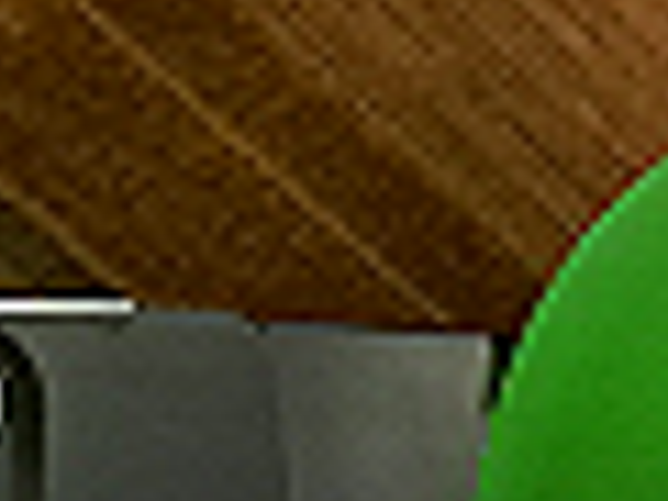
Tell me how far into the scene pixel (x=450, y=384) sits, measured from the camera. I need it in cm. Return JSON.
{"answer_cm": 61.7}
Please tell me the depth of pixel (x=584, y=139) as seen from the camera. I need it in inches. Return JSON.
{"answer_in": 42.8}
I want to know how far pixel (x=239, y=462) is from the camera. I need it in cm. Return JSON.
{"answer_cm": 52.2}
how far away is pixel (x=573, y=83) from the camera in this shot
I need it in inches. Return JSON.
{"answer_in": 43.4}
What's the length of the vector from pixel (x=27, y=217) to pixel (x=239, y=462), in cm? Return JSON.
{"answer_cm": 36.9}
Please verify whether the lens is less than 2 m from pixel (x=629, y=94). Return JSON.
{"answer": true}
